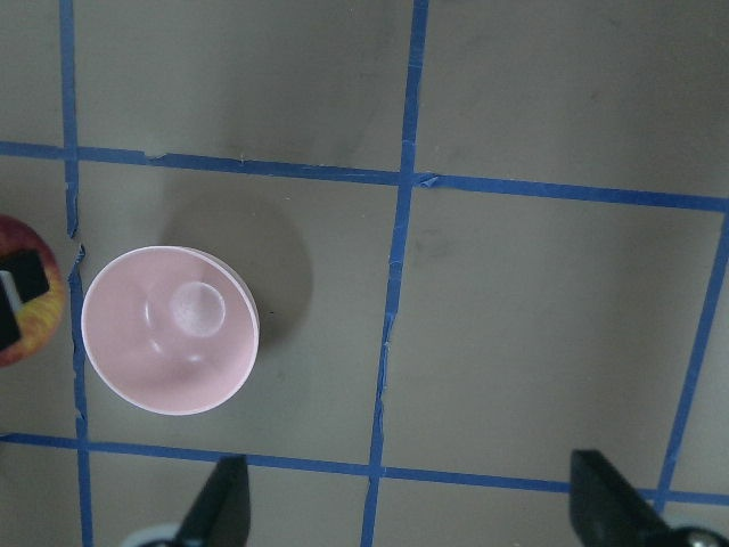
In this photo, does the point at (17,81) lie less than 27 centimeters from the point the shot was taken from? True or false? False
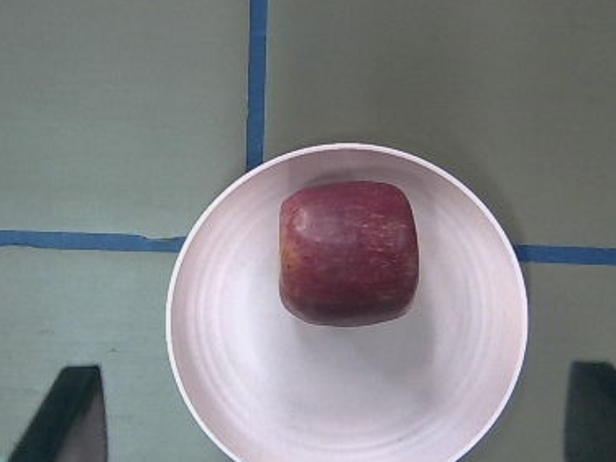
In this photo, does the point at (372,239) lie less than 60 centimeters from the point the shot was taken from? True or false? True
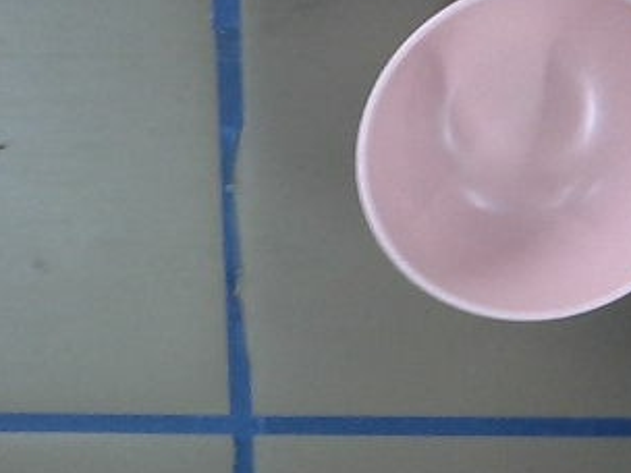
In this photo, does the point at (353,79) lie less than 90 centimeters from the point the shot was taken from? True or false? True
